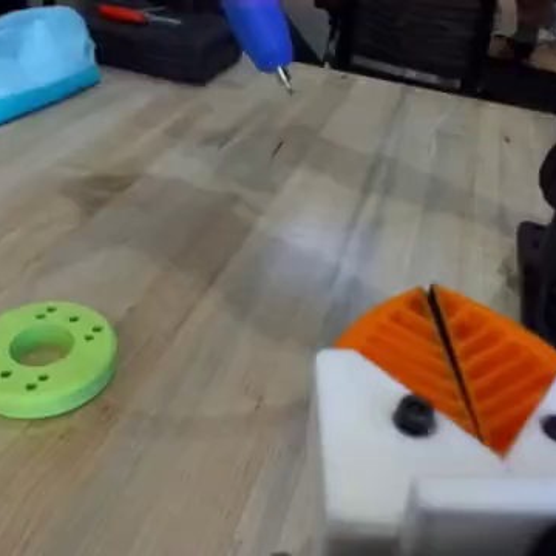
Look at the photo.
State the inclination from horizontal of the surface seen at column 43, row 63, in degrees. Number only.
59
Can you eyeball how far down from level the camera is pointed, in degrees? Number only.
37
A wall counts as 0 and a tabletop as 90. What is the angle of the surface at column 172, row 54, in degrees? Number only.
1
